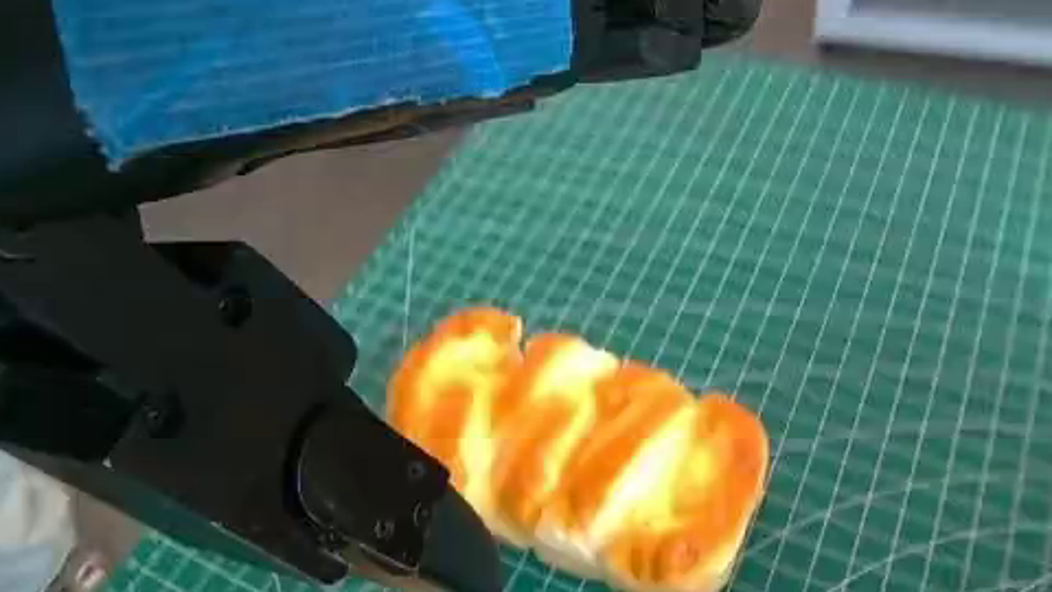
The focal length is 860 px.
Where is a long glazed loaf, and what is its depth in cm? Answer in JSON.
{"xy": [586, 457], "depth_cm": 22.4}
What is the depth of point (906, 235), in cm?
31.4
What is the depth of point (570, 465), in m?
0.224
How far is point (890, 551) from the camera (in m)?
0.239
